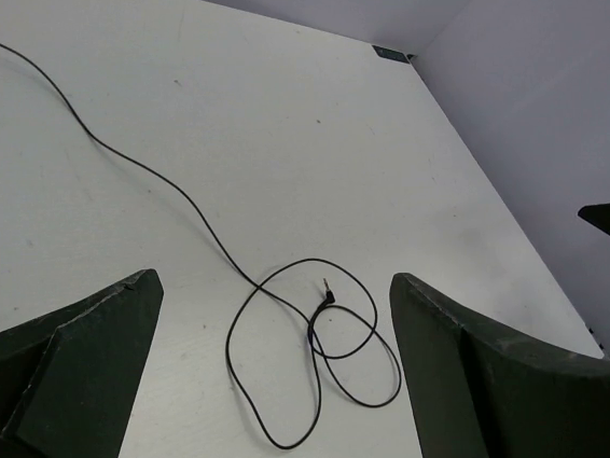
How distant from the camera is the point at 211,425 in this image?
318 millimetres

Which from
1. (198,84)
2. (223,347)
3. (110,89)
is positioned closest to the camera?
(223,347)

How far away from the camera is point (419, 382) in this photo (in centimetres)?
11.8

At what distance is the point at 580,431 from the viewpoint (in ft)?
0.184

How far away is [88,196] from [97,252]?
0.055m

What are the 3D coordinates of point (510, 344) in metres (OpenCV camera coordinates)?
(0.040, 0.023, 0.084)

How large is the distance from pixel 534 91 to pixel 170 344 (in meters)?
0.808

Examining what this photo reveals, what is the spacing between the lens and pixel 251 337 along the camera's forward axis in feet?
1.232

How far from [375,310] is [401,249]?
116 mm

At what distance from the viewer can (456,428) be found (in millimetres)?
92

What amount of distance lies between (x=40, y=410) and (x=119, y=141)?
369mm

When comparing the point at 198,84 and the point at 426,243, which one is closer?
the point at 198,84

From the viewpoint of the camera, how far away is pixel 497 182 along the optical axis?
88.4 centimetres

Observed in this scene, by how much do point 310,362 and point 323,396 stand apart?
0.104 ft

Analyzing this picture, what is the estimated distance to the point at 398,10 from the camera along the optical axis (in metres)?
0.812

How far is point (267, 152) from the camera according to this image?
51.4 centimetres

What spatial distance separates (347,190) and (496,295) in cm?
27.8

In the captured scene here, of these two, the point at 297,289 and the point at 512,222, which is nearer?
the point at 297,289

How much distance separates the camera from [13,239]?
1.006ft

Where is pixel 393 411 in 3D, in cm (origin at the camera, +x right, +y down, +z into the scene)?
(8.8, 18.1, 42.0)

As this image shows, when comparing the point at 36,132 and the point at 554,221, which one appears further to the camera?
the point at 554,221

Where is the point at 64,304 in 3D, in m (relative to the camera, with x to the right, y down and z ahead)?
(-0.178, 0.056, 0.303)

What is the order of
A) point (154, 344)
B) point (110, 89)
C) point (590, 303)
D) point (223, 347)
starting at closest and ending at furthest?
point (154, 344), point (223, 347), point (110, 89), point (590, 303)
